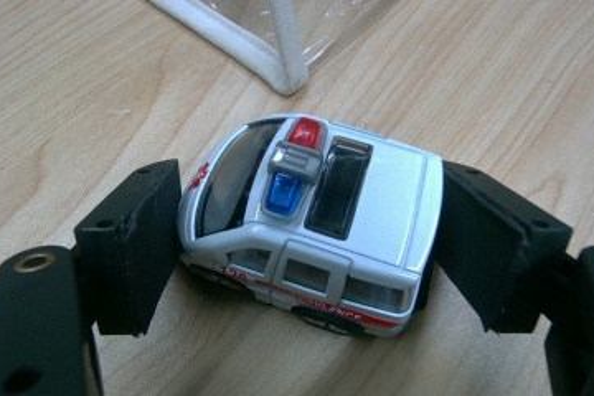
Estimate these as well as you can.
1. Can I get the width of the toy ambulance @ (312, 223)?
58 mm.
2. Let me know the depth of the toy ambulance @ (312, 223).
77 mm.
